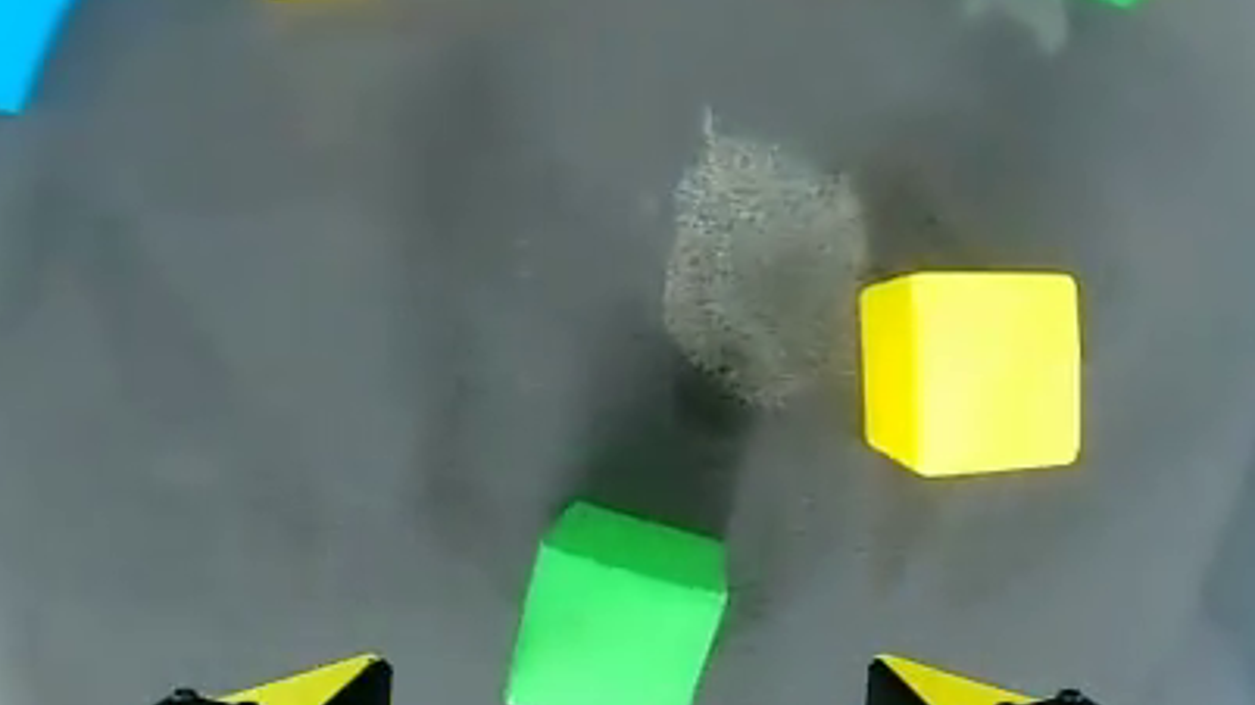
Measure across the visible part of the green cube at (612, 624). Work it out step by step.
Real size ≈ 2.8 cm
Edge pixels: (522, 599), (708, 652)
Size in pixels = sqrt((708 - 522)^2 + (652 - 599)^2) = 193 px
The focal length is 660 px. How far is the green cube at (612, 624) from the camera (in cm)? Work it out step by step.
Depth = focal length * real size / size in pixels = 660 * 2.8 / 193 = 9.6 cm
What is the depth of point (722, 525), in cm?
11.9
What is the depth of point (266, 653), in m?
0.130
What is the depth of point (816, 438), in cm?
11.6
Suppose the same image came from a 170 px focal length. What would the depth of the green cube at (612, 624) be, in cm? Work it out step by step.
Depth = focal length * real size / size in pixels = 170 * 2.8 / 193 = 2.5 cm
